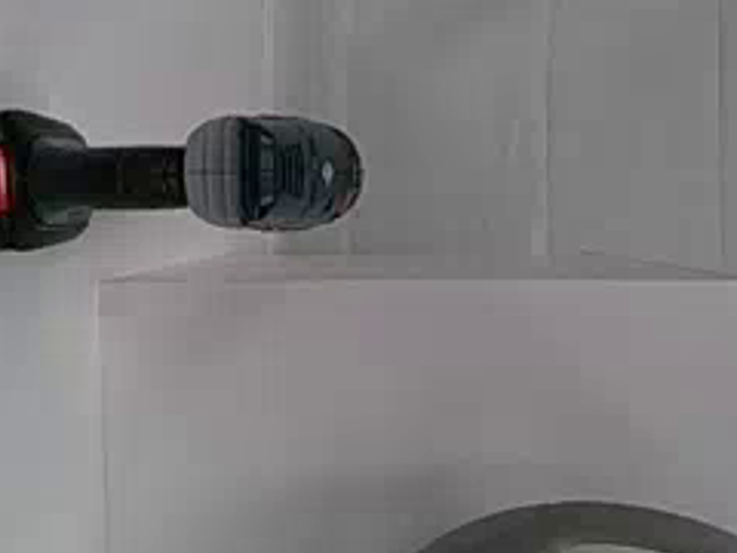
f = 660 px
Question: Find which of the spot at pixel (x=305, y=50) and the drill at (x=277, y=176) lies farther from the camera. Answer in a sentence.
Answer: From the camera's viewpoint, the farther of the spot at pixel (x=305, y=50) and the drill at (x=277, y=176) is the spot at pixel (x=305, y=50).

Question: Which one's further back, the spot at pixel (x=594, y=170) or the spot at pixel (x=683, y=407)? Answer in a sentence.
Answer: Comparing the spot at pixel (x=594, y=170) with the spot at pixel (x=683, y=407), the object at greater depth is the spot at pixel (x=594, y=170).

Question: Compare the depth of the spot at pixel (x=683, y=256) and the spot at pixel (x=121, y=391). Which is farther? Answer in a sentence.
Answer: Between the spot at pixel (x=121, y=391) and the spot at pixel (x=683, y=256), the one that lies farther from the camera is the spot at pixel (x=683, y=256).

